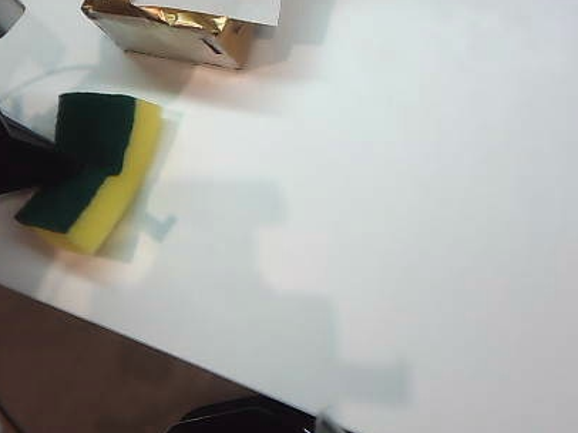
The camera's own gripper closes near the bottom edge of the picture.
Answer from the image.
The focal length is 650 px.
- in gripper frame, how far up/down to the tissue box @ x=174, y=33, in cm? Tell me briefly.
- It's 4.8 cm down in the gripper's frame.
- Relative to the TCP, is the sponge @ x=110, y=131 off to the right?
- No
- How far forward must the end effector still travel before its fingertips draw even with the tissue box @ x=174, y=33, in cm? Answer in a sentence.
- The forward distance from the fingertips along the tool axis to the tissue box @ x=174, y=33 is 30.6 cm.
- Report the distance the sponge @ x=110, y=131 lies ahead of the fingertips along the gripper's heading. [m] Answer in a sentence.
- In the gripper's forward direction, the gap from the tips to the sponge @ x=110, y=131 measures 0.295 m.
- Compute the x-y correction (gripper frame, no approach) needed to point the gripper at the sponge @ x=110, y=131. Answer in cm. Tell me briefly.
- It's 6.7 cm left and 10.7 cm down.
